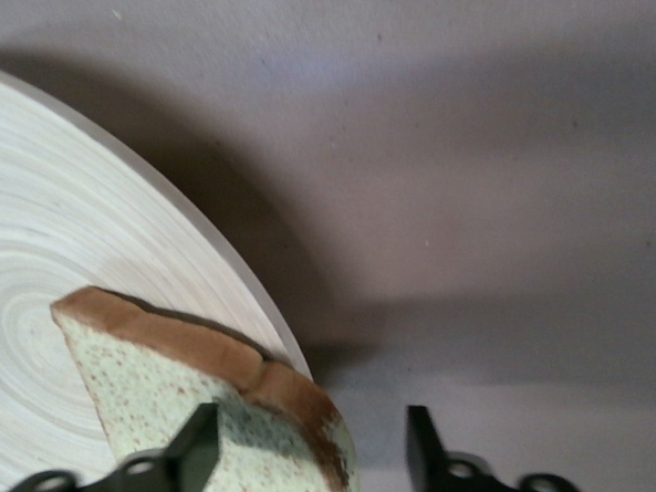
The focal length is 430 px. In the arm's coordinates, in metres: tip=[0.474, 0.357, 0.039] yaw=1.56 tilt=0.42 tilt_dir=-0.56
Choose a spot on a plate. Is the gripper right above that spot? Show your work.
Plate: at (75, 254)
Where the gripper would land: (315, 422)
Error right in the picture ≈ -0.113 m
Error up in the picture ≈ 0.050 m
Picture right, in the arm's axes = (cos(yaw), sin(yaw)) = (cos(1.56), sin(1.56)) = (0.011, 1.000)
Picture up, in the arm's axes = (-sin(yaw), cos(yaw)) = (-1.000, 0.011)
Move = error right × picture right + error up × picture up = -0.113 × (0.011, 1.000) + 0.050 × (-1.000, 0.011) = (-0.051, -0.112) m
Target = tip + move = (0.474, 0.357) + (-0.051, -0.112) = (0.423, 0.245) m
Distance to move = √((-0.051)² + (-0.112)²) = 0.123 m
Lined up (within 0.02 m)? 0.123 ≥ 0.02, so no
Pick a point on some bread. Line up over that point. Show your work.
Bread: at (164, 376)
Where the gripper would land: (315, 422)
Error right in the picture ≈ -0.059 m
Error up in the picture ≈ 0.015 m
Picture right, in the arm's axes = (cos(yaw), sin(yaw)) = (cos(1.56), sin(1.56)) = (0.011, 1.000)
Picture up, in the arm's axes = (-sin(yaw), cos(yaw)) = (-1.000, 0.011)
Move = error right × picture right + error up × picture up = -0.059 × (0.011, 1.000) + 0.015 × (-1.000, 0.011) = (-0.016, -0.059) m
Target = tip + move = (0.474, 0.357) + (-0.016, -0.059) = (0.458, 0.298) m
Distance to move = √((-0.016)² + (-0.059)²) = 0.061 m
Lined up before the move (within 0.02 m)? 0.061 ≥ 0.02, so no
